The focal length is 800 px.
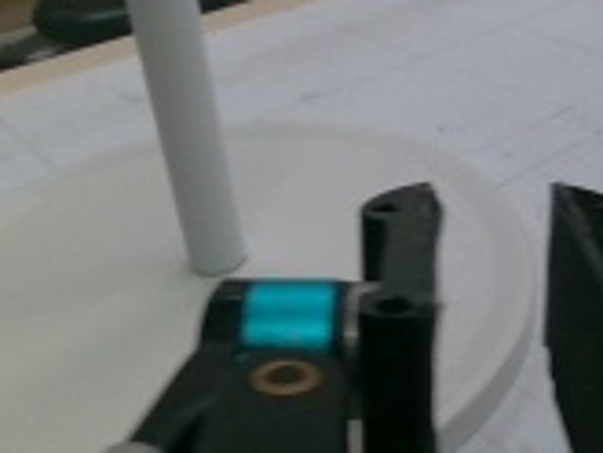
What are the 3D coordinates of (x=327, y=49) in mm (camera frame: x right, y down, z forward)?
(16, -103, 463)

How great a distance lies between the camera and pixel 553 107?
37.0 cm

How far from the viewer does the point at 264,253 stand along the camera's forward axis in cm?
27.5

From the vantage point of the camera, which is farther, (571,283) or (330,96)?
(330,96)

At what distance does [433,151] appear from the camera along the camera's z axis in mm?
322

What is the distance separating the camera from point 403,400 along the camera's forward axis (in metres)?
0.08

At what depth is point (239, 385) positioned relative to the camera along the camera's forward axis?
0.07m

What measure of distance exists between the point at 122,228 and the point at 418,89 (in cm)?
17.8

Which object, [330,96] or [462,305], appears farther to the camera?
[330,96]

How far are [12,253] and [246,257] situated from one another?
0.275 ft

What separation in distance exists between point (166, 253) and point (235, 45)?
23.5cm

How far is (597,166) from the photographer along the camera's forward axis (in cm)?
32.0

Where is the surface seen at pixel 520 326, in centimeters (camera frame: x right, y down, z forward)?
(6.5, 3.0, 22.9)

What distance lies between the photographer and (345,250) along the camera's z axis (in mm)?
271

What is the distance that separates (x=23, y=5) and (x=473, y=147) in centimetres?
243.7

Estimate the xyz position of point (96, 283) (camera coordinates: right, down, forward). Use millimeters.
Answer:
(-65, 18, 272)

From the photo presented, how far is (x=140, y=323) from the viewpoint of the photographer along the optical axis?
25.2 cm

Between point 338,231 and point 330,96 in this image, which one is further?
point 330,96

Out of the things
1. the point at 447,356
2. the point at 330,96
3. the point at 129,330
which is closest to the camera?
the point at 447,356

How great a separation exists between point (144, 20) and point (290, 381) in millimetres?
173

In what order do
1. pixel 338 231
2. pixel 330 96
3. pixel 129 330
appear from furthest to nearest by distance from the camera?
pixel 330 96 > pixel 338 231 > pixel 129 330

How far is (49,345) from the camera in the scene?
0.815 ft

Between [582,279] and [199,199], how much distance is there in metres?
0.18
